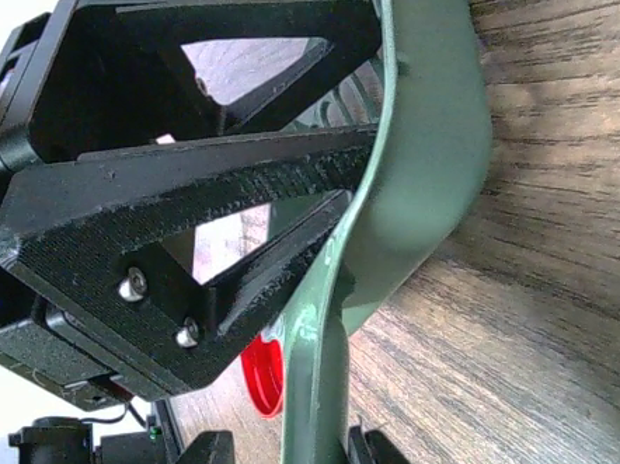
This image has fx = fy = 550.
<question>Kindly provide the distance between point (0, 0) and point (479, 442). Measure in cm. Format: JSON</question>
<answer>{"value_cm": 75.6}</answer>
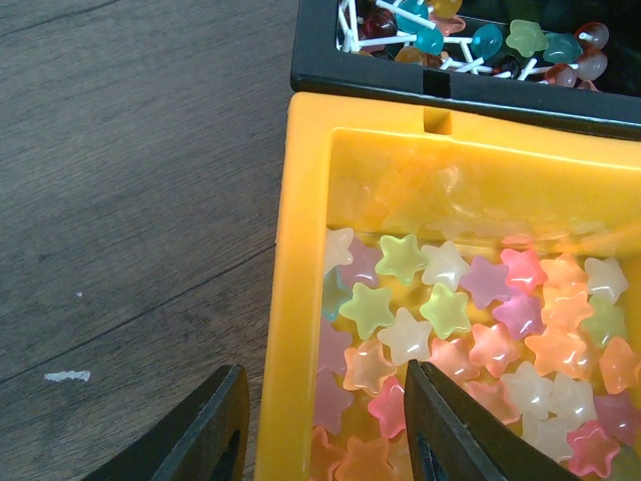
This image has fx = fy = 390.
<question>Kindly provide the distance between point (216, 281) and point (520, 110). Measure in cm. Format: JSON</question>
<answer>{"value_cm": 11.8}</answer>
